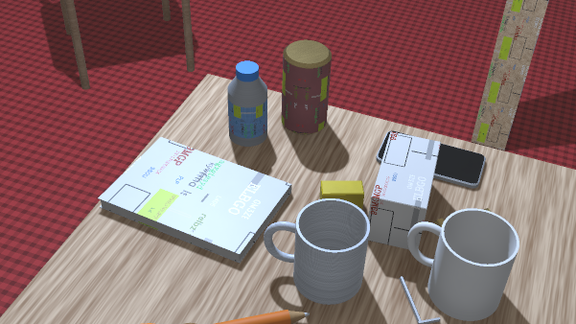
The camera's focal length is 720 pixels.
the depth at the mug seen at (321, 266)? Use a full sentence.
Along the camera's viewing axis, the mug seen at (321, 266) is 77.5 cm out.

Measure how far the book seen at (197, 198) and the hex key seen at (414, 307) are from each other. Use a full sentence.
As the crow flies, the book seen at (197, 198) to the hex key seen at (414, 307) is 30.0 cm.

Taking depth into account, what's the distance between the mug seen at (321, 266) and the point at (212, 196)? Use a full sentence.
The direct distance between the mug seen at (321, 266) and the point at (212, 196) works out to 20.6 cm.

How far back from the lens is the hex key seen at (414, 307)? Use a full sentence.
The hex key seen at (414, 307) lies at roughly 81.0 cm from the camera.

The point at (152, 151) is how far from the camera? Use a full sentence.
The depth of the point at (152, 151) is 98.1 cm.

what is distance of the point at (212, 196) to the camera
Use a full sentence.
The depth of the point at (212, 196) is 91.9 cm.

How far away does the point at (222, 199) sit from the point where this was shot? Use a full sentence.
The camera is separated from the point at (222, 199) by 91.6 cm.

